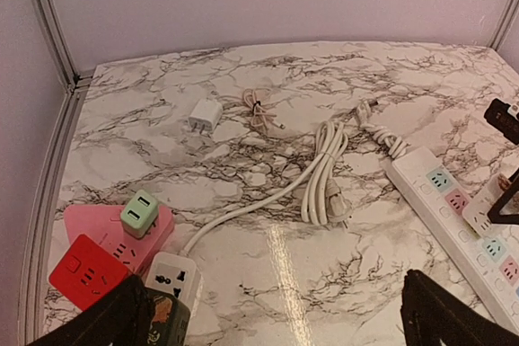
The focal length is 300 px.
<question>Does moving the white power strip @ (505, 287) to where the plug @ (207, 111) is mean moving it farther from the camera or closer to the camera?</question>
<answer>farther</answer>
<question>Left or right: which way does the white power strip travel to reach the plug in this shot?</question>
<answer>left</answer>
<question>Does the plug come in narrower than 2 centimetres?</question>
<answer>Nope</answer>
